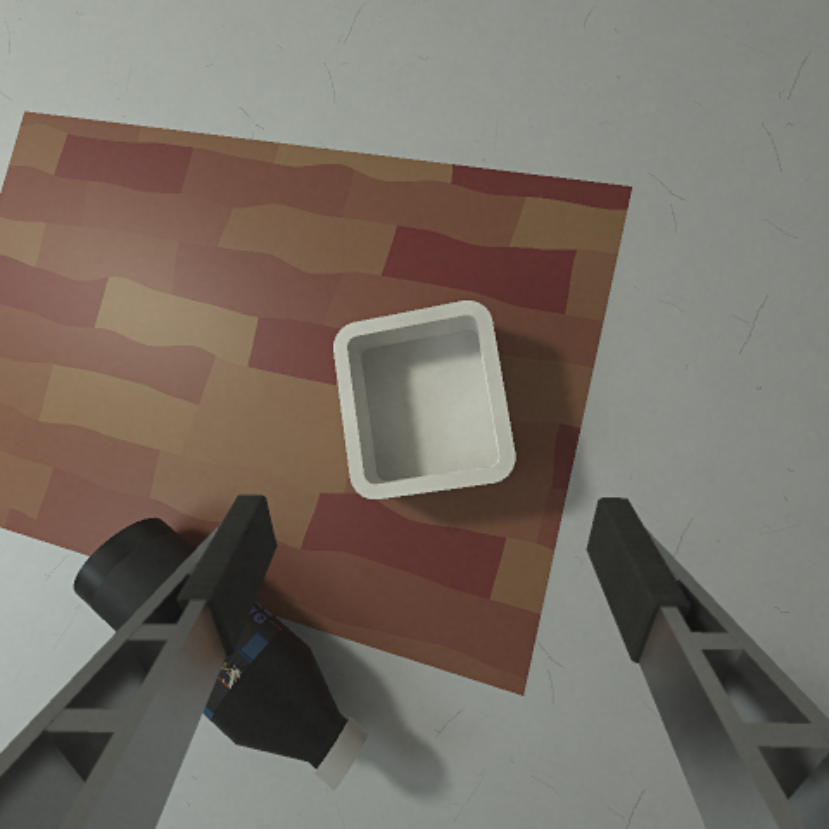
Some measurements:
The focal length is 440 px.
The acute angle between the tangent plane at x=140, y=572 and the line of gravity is 55 degrees.
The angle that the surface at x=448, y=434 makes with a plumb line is 90 degrees.
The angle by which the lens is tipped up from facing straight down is 11 degrees.
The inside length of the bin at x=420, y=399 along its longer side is 83 mm.
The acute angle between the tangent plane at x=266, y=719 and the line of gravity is 65 degrees.
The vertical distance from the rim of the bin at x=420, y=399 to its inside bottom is 29 mm.
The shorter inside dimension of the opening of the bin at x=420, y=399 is 74 mm.
